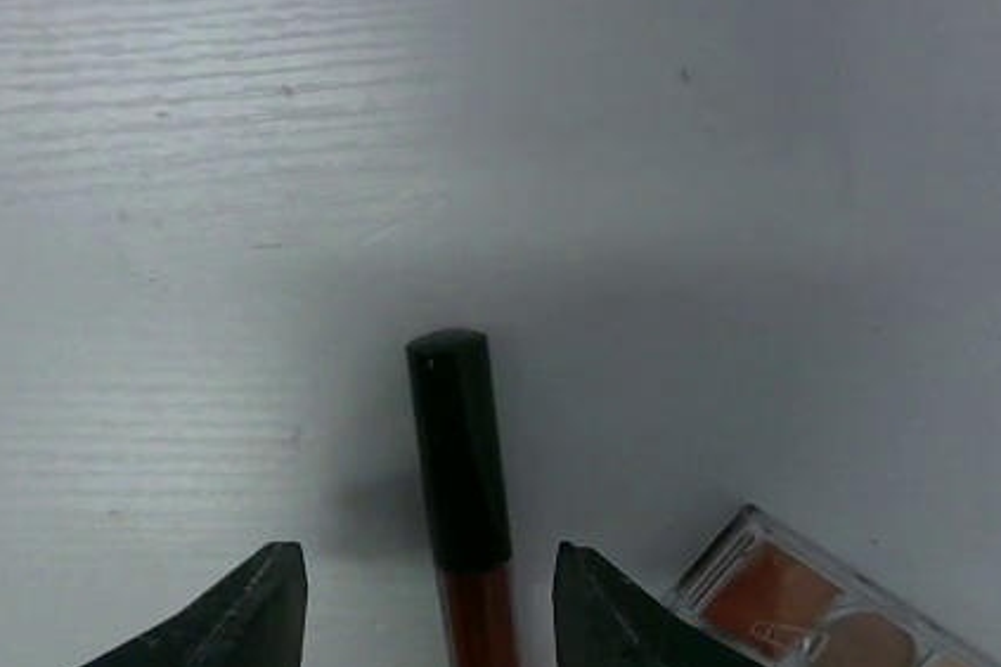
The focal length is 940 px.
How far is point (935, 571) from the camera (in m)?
0.164
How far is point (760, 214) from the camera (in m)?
0.144
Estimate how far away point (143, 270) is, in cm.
15.2
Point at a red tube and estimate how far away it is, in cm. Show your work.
Location: (474, 578)
Endpoints: (440, 602), (513, 593)
Size in the image = sqrt((513 - 440)^2 + (602 - 593)^2) = 74 px
Physical size: about 1.3 cm
Depth = focal length * physical size / size in the image = 940 * 1.3 / 74 = 16.5 cm
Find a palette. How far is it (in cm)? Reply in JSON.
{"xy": [848, 649], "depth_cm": 16.5}
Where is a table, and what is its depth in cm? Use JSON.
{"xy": [31, 154], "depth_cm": 14.6}
